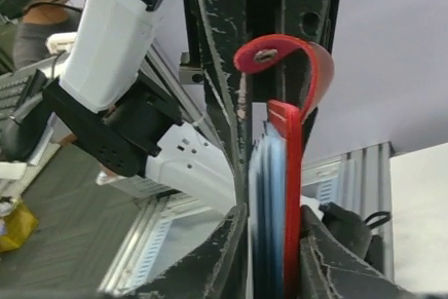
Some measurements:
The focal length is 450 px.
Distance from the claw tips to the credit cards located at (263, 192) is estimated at 3.3 centimetres.
